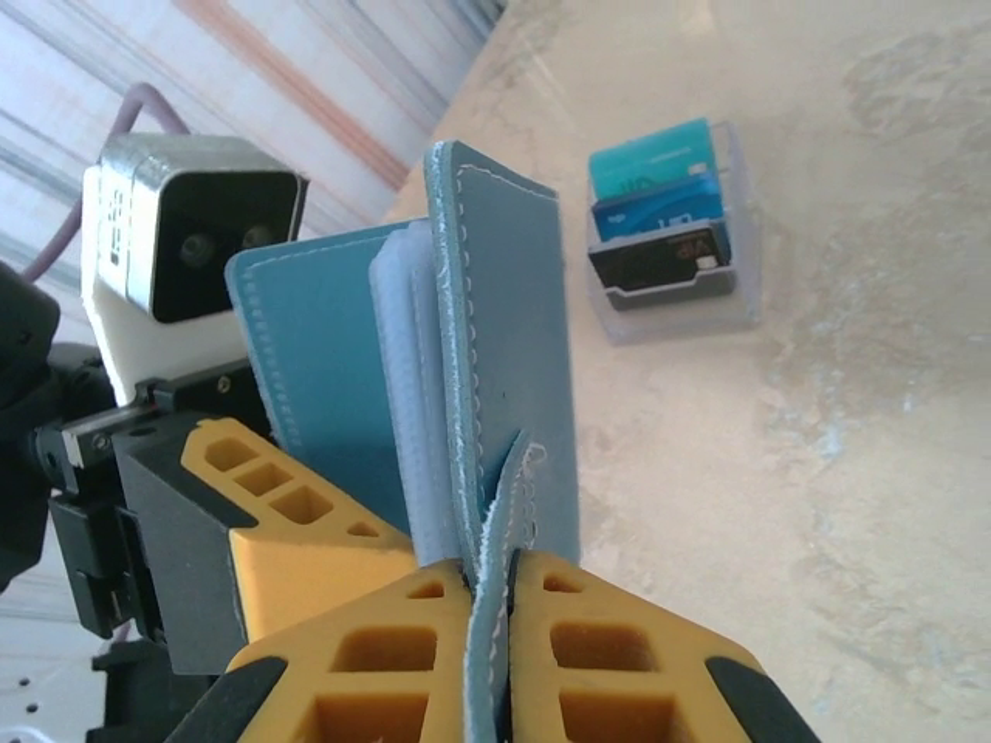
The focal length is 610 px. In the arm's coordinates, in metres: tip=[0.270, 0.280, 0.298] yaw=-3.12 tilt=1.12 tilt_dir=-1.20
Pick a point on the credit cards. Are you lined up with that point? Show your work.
Credit cards: pixel (661, 198)
Where the gripper would land if lowered vertically: (835, 690)
Offset right in the picture ≈ -0.021 m
Offset up in the picture ≈ 0.288 m
Picture right, in the arm's axes = (cos(yaw), sin(yaw)) = (cos(-3.12), sin(-3.12)) = (-1.000, -0.022)
Picture up, in the arm's axes = (-sin(yaw), cos(yaw)) = (0.022, -1.000)
Move = offset right × picture right + offset up × picture up = -0.021 × (-1.000, -0.022) + 0.288 × (0.022, -1.000) = (0.027, -0.288) m
New position = tip + move = (0.270, 0.280) + (0.027, -0.288) = (0.297, -0.008) m
Distance to move = √(0.027² + (-0.288)²) = 0.289 m
Lined up (within 0.02 m)? 0.289 ≥ 0.02, so no
